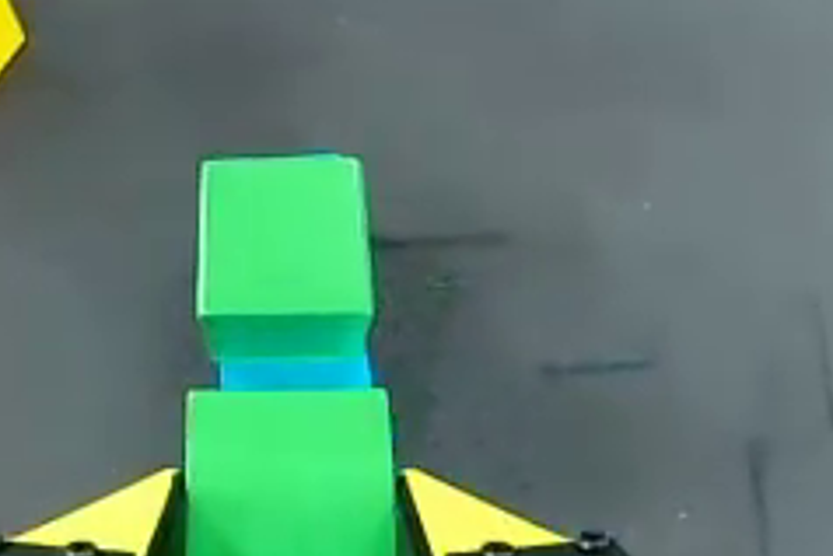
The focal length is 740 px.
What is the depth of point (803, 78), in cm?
22.4
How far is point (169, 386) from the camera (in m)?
0.172
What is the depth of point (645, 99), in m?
0.215
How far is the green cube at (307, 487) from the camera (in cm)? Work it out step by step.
Real size ≈ 2.9 cm
Edges: (188, 490), (395, 485)
Size in the image = √((395 - 188)² + (490 - 485)²) = 207 px
Depth = focal length × real size / size in the image = 740 × 2.9 / 207 = 10.4 cm
